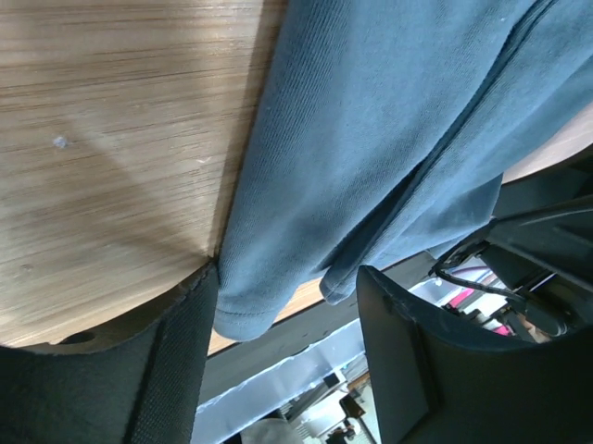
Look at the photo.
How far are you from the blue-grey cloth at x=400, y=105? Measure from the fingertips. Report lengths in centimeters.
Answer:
Roughly 7.5 centimeters.
